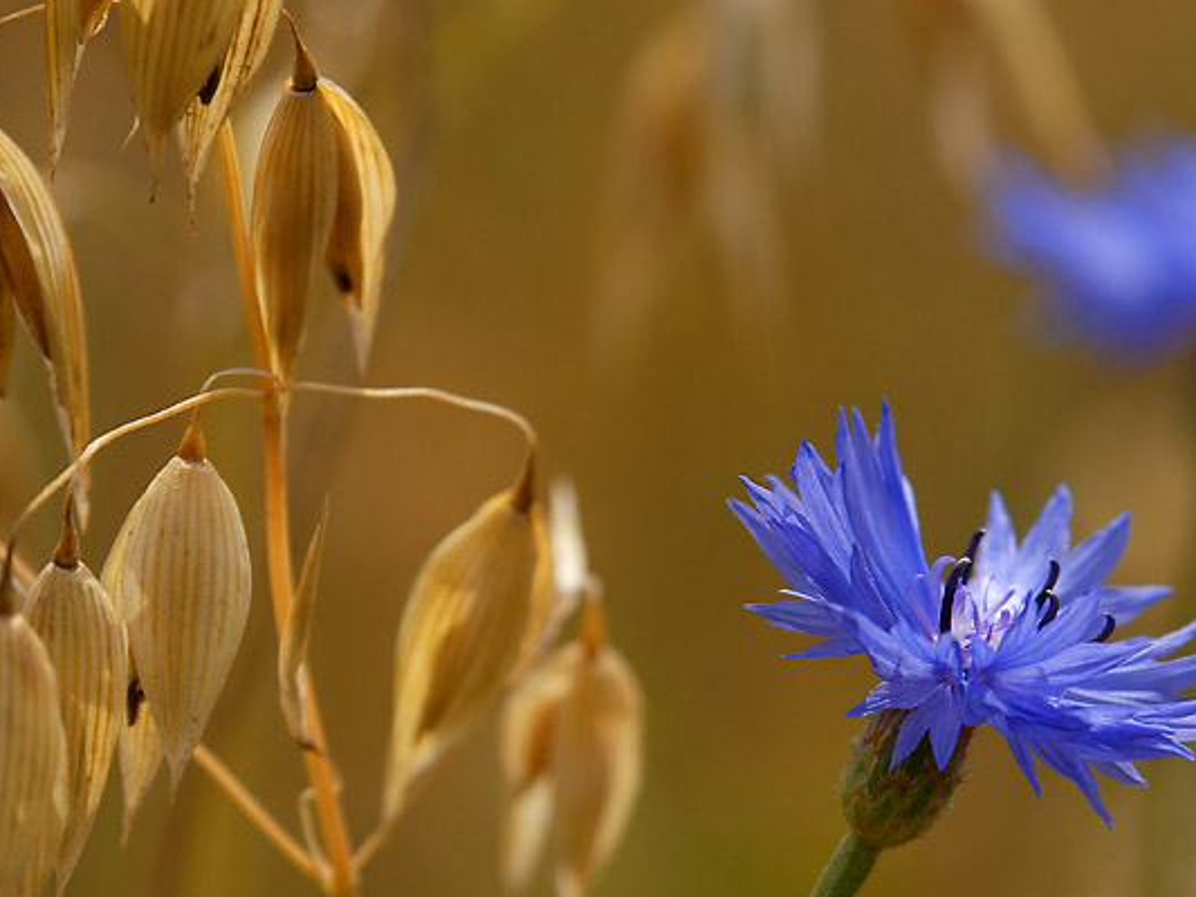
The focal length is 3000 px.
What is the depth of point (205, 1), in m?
0.168
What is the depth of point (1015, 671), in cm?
18.5
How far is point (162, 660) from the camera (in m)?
0.170
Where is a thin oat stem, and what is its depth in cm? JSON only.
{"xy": [256, 815], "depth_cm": 17.6}
